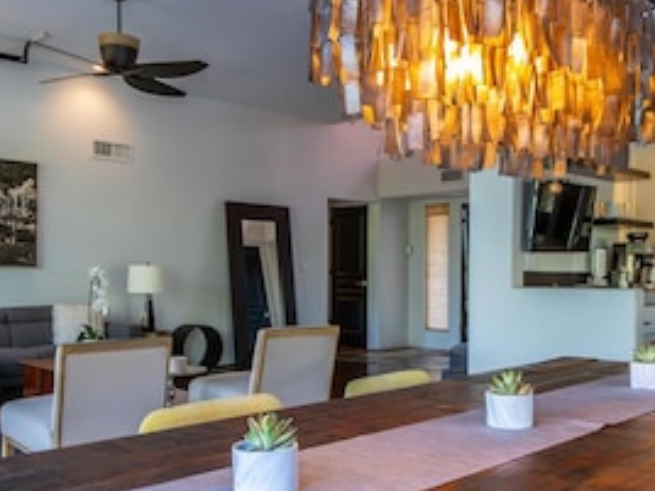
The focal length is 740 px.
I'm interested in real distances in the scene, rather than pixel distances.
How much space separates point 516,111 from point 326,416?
3.26ft

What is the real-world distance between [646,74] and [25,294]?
223 inches

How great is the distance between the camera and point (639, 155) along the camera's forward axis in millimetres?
6507

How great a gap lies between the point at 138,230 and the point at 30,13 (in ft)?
7.75

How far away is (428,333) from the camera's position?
987 cm

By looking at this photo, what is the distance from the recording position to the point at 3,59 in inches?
255

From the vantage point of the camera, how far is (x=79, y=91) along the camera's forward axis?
22.9 feet

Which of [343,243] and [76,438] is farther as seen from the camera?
[343,243]

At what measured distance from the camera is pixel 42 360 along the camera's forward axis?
4787mm

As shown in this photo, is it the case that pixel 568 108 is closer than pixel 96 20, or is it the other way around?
pixel 568 108

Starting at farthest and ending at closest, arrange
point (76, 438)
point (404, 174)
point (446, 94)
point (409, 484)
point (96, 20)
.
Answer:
1. point (404, 174)
2. point (96, 20)
3. point (76, 438)
4. point (446, 94)
5. point (409, 484)

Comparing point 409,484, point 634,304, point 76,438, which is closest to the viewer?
point 409,484

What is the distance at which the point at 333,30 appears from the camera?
85.0 inches

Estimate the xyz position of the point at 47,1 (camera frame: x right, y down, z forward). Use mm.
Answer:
(-1903, -1642, 5315)

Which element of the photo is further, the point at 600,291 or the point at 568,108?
the point at 600,291

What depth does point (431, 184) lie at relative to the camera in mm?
8974

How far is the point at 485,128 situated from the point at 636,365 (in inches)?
38.4

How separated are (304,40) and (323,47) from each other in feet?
12.6

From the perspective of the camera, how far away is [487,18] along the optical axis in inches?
72.8

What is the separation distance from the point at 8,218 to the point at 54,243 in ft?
1.53

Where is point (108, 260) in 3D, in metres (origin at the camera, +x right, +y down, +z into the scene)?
(-2.07, 0.16, 7.15)

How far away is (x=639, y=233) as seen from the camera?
20.5ft

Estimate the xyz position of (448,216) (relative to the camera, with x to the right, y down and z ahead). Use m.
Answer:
(1.59, -0.35, 9.77)
